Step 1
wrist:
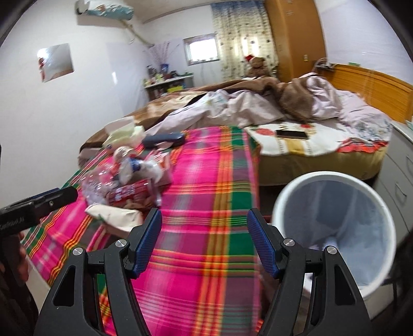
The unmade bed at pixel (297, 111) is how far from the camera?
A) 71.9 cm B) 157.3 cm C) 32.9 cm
A) 71.9 cm
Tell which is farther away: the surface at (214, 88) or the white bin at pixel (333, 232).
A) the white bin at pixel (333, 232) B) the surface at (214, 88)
B) the surface at (214, 88)
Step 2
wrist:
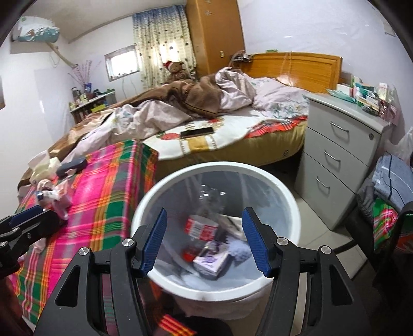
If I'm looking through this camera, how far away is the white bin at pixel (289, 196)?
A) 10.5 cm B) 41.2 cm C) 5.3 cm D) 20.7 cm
D) 20.7 cm
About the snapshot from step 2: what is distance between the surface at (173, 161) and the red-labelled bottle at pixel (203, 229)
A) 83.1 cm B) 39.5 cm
B) 39.5 cm
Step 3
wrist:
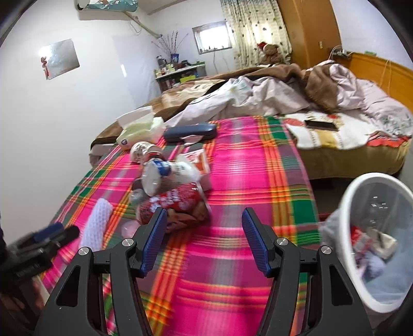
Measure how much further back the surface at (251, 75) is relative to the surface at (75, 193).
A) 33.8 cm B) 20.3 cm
A) 33.8 cm
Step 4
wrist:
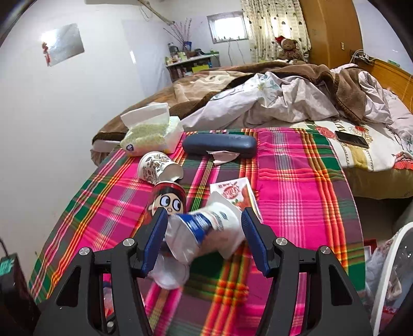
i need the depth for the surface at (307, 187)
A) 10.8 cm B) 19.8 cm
B) 19.8 cm
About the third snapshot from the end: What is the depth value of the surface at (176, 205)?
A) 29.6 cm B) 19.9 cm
A) 29.6 cm
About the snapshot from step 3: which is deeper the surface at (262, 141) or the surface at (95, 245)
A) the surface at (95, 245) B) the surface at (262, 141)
B) the surface at (262, 141)
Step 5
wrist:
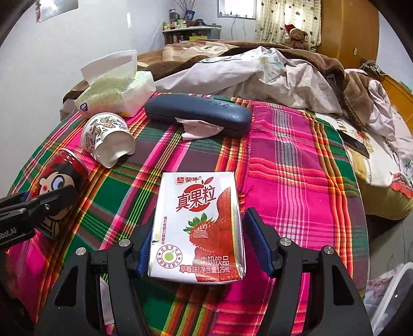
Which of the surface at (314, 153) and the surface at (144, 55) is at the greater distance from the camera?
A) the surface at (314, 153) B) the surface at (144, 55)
B) the surface at (144, 55)
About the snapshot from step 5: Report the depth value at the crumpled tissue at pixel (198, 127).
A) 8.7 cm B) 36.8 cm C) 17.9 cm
C) 17.9 cm
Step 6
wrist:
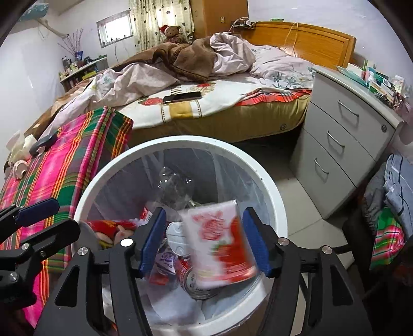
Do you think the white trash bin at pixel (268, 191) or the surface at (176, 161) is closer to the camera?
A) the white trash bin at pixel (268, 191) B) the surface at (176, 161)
A) the white trash bin at pixel (268, 191)
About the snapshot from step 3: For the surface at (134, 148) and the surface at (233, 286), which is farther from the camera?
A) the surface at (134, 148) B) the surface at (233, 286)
A) the surface at (134, 148)
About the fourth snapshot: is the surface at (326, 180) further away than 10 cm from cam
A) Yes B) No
A) Yes
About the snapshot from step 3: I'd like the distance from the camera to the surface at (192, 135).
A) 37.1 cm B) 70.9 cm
A) 37.1 cm
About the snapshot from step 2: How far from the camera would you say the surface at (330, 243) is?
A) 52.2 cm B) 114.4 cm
A) 52.2 cm
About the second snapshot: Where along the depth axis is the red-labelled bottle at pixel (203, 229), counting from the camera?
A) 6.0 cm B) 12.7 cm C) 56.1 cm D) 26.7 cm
D) 26.7 cm
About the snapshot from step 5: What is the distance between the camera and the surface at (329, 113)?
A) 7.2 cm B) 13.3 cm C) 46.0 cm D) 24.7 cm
C) 46.0 cm
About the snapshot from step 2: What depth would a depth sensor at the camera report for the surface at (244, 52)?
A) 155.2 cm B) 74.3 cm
A) 155.2 cm
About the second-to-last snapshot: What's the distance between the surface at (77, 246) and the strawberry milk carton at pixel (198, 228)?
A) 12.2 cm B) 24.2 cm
A) 12.2 cm
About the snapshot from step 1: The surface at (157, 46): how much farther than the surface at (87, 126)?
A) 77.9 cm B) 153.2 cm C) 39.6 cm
A) 77.9 cm
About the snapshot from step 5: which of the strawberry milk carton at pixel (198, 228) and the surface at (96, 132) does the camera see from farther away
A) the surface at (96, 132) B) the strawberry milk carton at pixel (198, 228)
A) the surface at (96, 132)
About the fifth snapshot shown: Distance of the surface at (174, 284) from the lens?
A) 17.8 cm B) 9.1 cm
B) 9.1 cm
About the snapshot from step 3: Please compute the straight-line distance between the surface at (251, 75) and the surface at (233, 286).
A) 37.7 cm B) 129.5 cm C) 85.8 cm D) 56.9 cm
C) 85.8 cm
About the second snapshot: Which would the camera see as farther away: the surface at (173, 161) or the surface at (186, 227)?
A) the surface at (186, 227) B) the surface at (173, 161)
B) the surface at (173, 161)
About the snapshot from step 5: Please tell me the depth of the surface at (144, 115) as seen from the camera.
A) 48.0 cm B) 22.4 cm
B) 22.4 cm
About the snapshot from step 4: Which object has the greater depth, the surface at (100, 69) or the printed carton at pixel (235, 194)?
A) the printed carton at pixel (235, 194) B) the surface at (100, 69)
B) the surface at (100, 69)
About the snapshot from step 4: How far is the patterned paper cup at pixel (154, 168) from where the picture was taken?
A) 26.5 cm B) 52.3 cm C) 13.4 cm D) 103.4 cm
A) 26.5 cm
